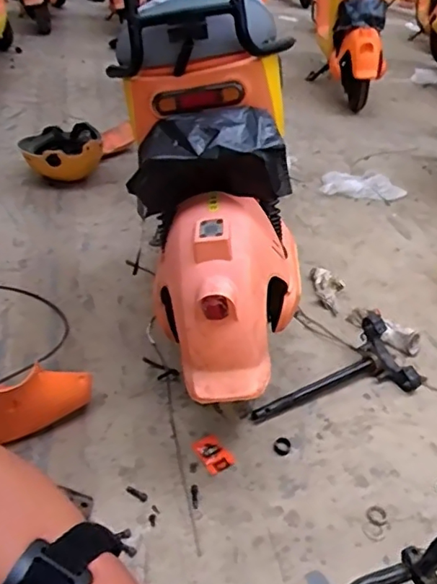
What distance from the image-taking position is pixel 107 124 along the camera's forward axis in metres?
2.188

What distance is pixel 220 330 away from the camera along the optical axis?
2.633 ft

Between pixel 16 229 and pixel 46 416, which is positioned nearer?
pixel 46 416

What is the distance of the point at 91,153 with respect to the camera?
1589 mm

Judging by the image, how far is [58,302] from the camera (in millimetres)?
1214

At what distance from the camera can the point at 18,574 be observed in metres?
0.269

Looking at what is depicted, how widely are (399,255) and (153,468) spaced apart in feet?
3.466

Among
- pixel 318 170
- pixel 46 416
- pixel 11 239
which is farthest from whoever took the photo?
pixel 318 170

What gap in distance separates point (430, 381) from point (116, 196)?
101.9 centimetres

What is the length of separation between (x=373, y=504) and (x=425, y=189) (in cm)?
144.9

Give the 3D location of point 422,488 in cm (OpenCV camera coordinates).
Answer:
(35.8, 34.3, 100.1)

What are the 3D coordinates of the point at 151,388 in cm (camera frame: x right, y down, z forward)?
(-13.1, 18.6, 107.1)

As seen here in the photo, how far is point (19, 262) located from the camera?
131.0 centimetres

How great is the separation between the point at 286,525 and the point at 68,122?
5.955ft

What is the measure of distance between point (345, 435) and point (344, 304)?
1.396ft

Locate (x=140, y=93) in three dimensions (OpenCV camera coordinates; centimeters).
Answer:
(-13.0, -33.2, 89.3)

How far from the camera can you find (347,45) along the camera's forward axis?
2663 millimetres

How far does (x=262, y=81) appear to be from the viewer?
0.863 m

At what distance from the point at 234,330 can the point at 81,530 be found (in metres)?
0.513

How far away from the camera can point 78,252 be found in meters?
1.381

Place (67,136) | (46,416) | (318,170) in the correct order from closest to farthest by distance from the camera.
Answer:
(46,416) < (67,136) < (318,170)

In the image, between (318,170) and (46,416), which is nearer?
(46,416)

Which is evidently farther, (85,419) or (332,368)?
(332,368)
